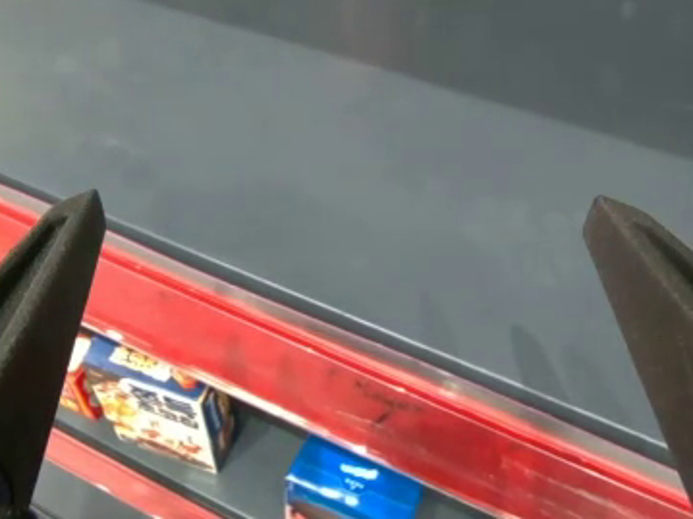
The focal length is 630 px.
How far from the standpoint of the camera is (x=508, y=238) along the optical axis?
10.94 inches

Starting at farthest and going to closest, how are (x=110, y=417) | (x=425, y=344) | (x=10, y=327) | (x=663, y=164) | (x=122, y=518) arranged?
(x=122, y=518) → (x=110, y=417) → (x=663, y=164) → (x=425, y=344) → (x=10, y=327)

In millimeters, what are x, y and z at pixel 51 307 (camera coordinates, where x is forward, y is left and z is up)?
(95, 46, -7)

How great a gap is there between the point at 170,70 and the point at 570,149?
20.4cm

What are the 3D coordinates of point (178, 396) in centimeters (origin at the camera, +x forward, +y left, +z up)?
(46.7, 12.5, -10.2)

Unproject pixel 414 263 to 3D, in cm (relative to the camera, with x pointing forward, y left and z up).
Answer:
(26.5, -2.8, -0.1)

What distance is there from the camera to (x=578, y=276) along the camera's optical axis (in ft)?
0.888

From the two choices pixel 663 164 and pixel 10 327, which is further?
pixel 663 164

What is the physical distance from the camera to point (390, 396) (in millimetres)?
252

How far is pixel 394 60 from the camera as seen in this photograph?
0.338m

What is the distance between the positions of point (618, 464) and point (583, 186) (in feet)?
0.423

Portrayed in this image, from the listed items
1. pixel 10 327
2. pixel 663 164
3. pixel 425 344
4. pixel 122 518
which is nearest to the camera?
pixel 10 327

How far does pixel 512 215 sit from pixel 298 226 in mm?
96

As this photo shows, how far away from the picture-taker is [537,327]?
0.254 meters

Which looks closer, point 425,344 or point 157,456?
point 425,344

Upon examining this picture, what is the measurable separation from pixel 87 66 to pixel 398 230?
18.1cm

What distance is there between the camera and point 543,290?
10.41 inches

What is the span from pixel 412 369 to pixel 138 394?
312 mm

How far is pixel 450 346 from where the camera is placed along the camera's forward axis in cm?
24.4

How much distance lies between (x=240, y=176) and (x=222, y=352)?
0.078 m

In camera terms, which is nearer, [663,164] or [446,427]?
[446,427]

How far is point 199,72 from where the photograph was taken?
316 mm

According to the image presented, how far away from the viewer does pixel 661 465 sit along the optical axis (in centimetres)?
22.8
